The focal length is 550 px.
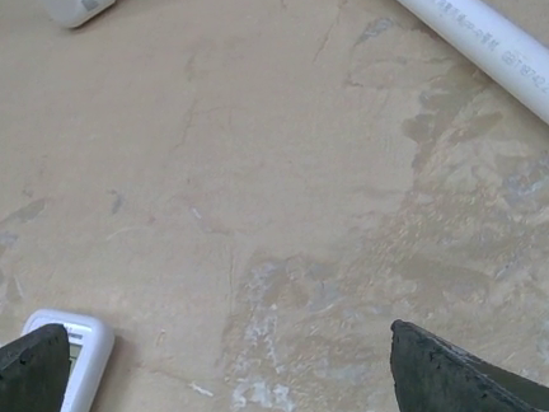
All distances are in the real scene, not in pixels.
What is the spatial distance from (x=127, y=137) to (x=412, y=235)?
190 millimetres

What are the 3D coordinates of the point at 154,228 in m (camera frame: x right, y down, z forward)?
(-0.069, 0.013, 0.310)

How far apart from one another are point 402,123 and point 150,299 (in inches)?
6.48

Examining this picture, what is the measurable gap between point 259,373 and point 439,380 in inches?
5.92

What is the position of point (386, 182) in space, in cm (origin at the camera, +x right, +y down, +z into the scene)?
(5.7, -1.2, 29.0)

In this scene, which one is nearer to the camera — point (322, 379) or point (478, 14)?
point (322, 379)

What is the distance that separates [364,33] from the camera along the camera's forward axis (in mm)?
351

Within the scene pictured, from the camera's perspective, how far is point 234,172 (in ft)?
1.042

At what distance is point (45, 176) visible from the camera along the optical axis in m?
0.354

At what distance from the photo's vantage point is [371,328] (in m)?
0.251

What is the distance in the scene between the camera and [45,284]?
307 mm

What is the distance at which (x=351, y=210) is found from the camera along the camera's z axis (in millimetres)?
286

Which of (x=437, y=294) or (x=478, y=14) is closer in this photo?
(x=437, y=294)

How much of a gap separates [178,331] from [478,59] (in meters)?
0.208

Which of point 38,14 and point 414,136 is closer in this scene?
point 414,136

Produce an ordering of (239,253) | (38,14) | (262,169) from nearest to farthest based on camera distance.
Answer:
(239,253) → (262,169) → (38,14)

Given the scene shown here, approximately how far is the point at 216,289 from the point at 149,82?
0.555 feet

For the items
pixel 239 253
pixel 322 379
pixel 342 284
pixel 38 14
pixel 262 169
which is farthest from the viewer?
pixel 38 14

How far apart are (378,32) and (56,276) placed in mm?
242

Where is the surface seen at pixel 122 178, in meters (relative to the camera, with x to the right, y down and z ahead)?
(-0.094, -0.017, 0.336)

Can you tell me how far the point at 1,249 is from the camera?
330 millimetres

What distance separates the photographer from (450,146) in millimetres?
292

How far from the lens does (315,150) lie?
312mm
